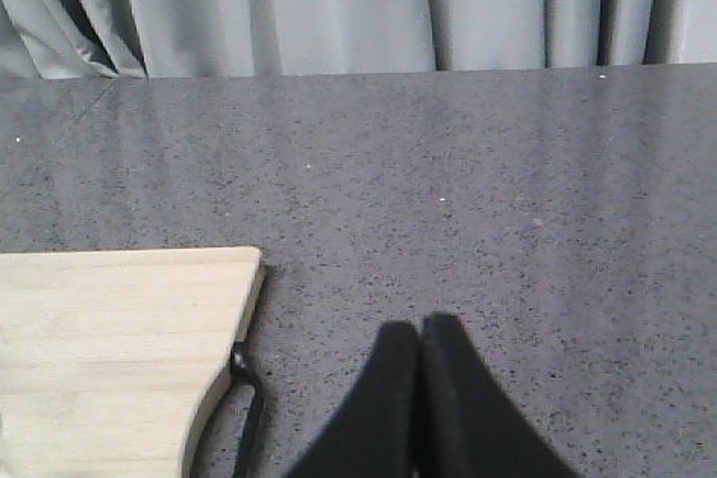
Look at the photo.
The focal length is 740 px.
Input: If arms enter from the left and right edges of the photo and the nearer arm always does the grasp, should the left arm take the wooden board near (97, 349)? Format: JSON
Output: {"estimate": "yes"}
Input: Would a gripper starting at the left edge of the image have less or more risk of hitting the wooden board near (97, 349) than one at the right edge? Format: JSON
Output: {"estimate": "more"}
